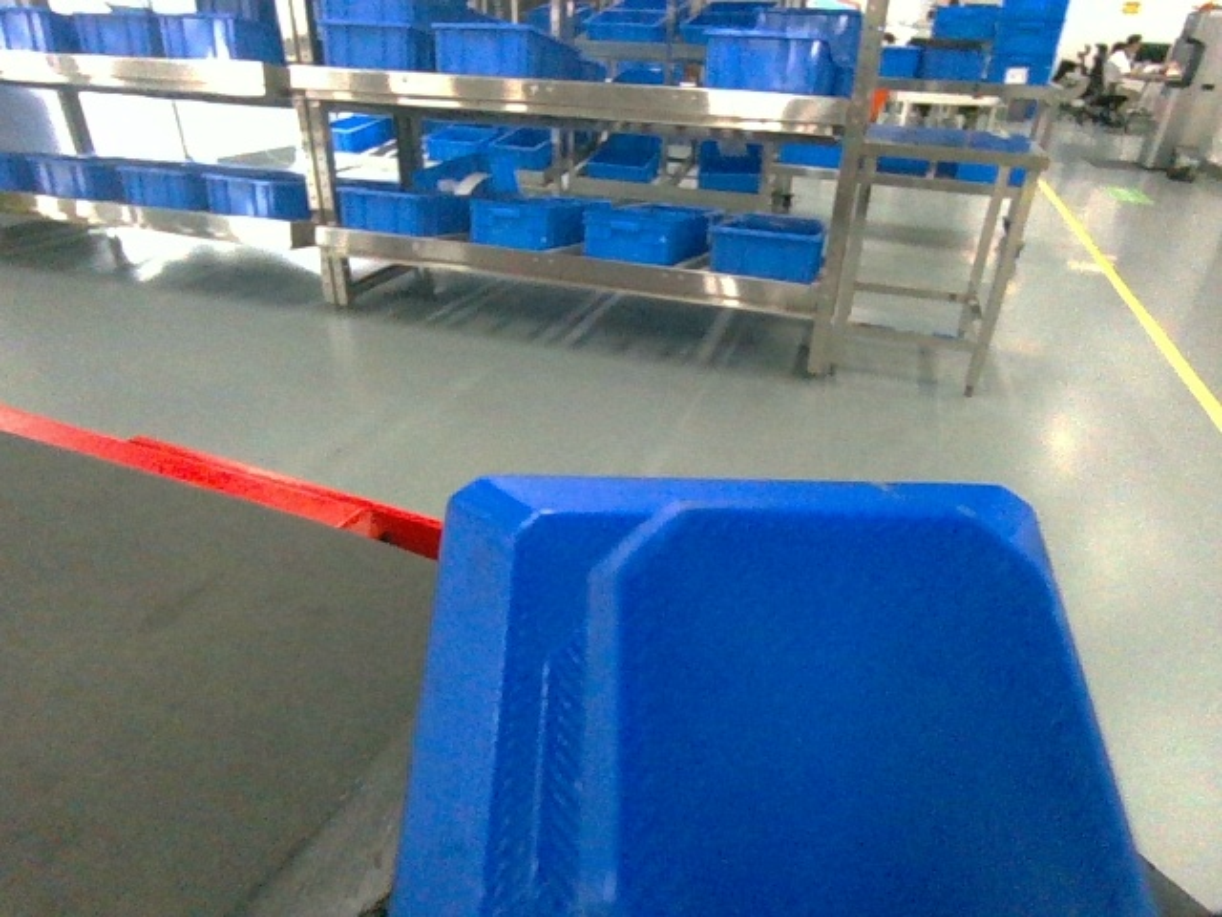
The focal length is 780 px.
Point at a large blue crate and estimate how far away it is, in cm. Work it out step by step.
Location: (766, 62)
Edges: (708, 57), (833, 65)
Span in pixels = sqrt((833 - 708)^2 + (65 - 57)^2) = 125 px
Real span ≈ 37.0 cm
Distance from the camera = focal length * real span / span in pixels = 780 * 37.0 / 125 = 230.9 cm
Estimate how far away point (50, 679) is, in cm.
37.5
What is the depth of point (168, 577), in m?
0.445
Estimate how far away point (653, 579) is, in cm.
6.6
